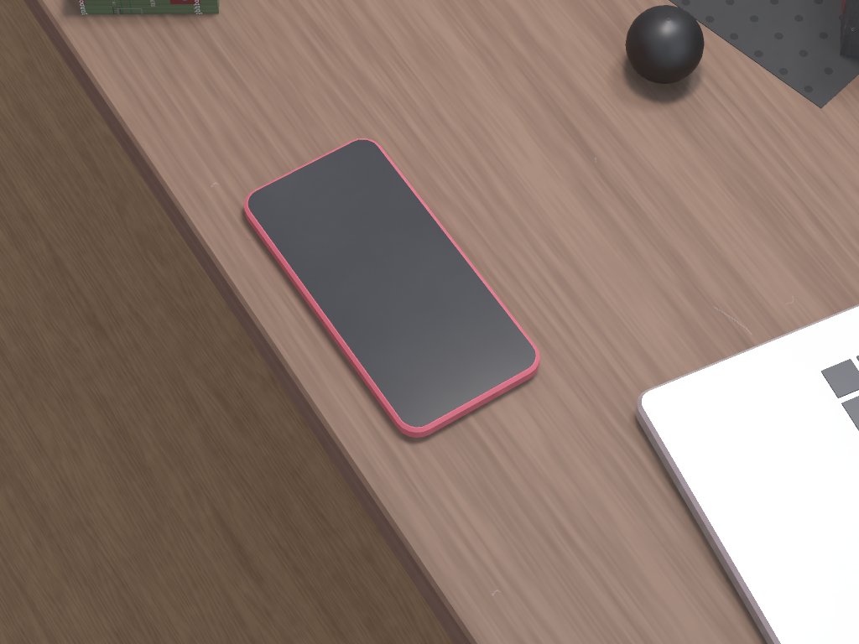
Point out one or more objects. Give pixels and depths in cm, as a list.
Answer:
- ball [664,44]: 110.1 cm

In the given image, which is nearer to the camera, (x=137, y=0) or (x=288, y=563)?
(x=137, y=0)

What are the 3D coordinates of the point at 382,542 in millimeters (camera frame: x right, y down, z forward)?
(-39, 187, 1859)

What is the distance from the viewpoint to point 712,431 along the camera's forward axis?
101.1cm

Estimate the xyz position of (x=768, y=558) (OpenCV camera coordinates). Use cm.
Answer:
(15.1, 10.5, 97.8)

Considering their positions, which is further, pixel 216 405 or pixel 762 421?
pixel 216 405

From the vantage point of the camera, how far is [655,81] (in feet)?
3.671

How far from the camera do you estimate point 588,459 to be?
1017mm

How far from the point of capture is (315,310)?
3.450 ft

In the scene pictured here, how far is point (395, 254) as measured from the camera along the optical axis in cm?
106.6

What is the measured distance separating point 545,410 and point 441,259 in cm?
9.3

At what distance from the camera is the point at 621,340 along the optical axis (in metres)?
1.051

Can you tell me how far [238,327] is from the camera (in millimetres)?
1971

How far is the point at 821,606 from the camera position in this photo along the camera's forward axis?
96.5 cm

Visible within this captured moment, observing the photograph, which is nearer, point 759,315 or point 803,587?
point 803,587

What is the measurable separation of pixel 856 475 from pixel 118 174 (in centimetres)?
118.3

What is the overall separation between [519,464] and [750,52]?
0.272m

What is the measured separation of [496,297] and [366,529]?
0.837m
